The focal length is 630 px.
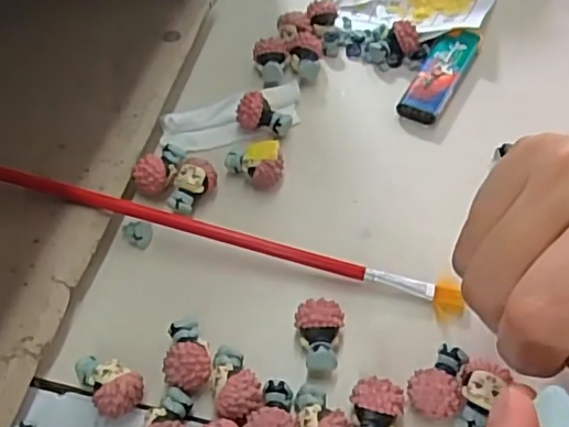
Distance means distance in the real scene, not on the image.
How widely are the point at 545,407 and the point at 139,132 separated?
241 mm

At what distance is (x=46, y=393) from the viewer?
254mm

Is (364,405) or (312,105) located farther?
(312,105)

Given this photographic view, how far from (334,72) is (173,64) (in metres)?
0.094

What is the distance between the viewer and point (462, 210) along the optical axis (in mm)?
303

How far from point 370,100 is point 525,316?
22.6 centimetres

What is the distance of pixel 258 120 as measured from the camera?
13.11 inches

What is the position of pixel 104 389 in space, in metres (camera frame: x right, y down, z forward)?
(-0.068, 0.066, 0.235)

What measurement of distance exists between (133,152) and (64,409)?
12.7 centimetres

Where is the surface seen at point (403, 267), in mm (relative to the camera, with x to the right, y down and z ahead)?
(53, 25, 284)

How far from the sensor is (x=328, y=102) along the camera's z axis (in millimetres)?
359

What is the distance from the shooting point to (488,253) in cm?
17.8

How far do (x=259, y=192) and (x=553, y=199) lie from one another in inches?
6.77

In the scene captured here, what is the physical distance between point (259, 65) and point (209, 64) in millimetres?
95

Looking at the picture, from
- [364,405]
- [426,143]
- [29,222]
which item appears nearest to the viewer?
[364,405]

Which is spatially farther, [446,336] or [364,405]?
[446,336]

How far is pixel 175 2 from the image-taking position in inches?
15.43

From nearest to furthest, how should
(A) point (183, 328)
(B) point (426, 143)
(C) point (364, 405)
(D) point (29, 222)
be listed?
(C) point (364, 405)
(A) point (183, 328)
(D) point (29, 222)
(B) point (426, 143)

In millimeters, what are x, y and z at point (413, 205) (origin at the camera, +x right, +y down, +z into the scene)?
(63, -4, 310)

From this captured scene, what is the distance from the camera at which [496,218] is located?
0.183 meters

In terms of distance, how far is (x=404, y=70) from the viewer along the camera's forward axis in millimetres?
372

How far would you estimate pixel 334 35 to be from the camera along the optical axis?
37.9 centimetres

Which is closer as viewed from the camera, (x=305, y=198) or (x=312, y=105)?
(x=305, y=198)
